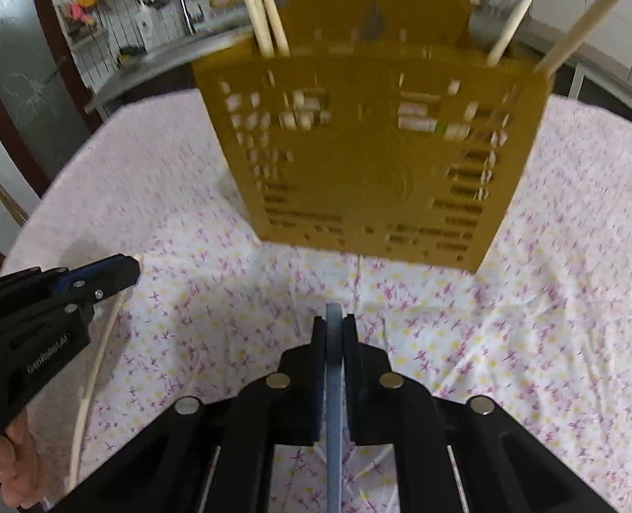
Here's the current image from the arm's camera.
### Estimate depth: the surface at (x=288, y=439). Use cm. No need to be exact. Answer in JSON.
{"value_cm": 7}

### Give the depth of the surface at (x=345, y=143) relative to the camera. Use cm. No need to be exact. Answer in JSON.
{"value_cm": 12}

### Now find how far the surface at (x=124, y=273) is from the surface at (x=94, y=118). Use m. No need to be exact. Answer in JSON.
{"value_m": 1.58}

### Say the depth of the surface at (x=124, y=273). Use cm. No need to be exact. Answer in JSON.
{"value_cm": 15}

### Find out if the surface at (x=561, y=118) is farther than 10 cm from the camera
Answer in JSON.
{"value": true}

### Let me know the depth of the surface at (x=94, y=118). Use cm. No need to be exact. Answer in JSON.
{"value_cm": 109}

